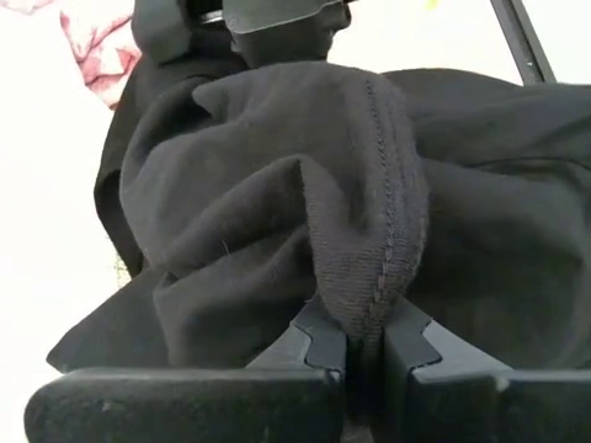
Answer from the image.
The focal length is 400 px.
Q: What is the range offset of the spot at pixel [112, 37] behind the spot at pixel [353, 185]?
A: Approximately 0.290 meters.
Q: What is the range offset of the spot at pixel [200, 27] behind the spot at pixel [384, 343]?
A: Approximately 0.093 meters.
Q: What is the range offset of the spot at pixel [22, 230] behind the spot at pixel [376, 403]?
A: Approximately 0.270 meters.
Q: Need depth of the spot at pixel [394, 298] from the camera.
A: Approximately 0.080 meters.
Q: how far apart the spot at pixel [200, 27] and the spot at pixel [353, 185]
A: Approximately 0.113 meters.
